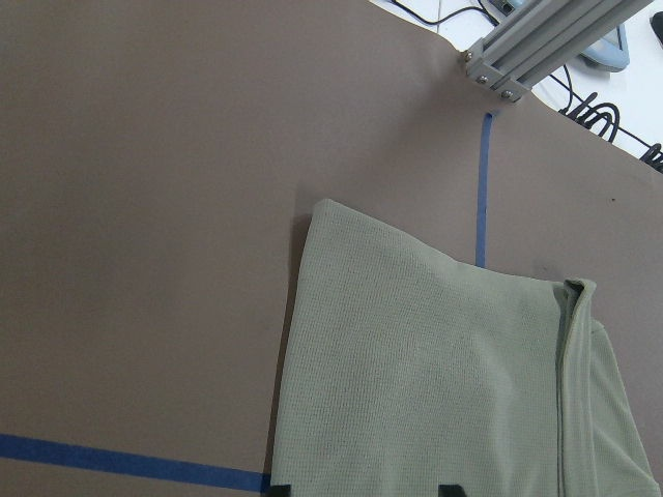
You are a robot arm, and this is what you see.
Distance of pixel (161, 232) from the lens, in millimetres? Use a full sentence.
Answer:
From where the picture was taken, pixel (161, 232) is about 288 mm away.
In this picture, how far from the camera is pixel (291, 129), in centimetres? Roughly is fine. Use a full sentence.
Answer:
Pixel (291, 129) sits 36 cm from the camera.
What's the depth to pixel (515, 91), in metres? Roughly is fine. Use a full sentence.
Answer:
Looking through the camera, pixel (515, 91) is about 0.47 m away.
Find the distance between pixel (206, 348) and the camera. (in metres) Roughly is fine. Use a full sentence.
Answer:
Seen from the camera, pixel (206, 348) lies at a depth of 0.28 m.
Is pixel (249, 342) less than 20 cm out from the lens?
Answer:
No
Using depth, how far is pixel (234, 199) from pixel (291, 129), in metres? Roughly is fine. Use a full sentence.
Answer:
A straight line from pixel (234, 199) to pixel (291, 129) would be 0.08 m long.
